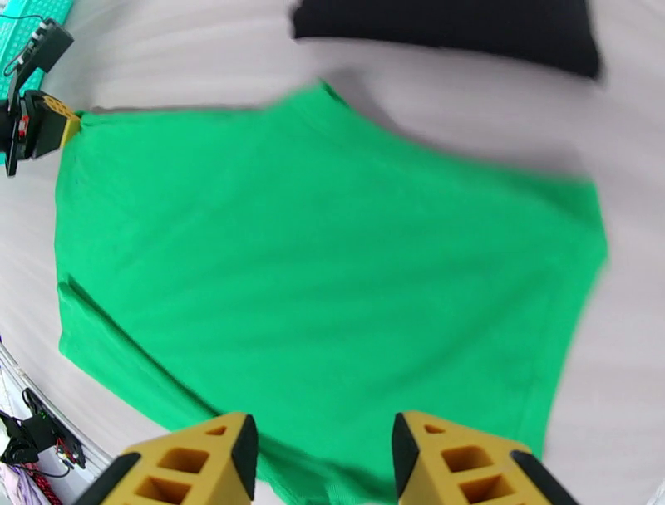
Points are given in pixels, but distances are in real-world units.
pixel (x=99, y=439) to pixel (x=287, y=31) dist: 21 inches.
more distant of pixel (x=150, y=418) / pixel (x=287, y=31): Pixel (x=150, y=418).
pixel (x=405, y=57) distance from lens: 8 inches.
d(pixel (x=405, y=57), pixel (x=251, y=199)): 6 inches.
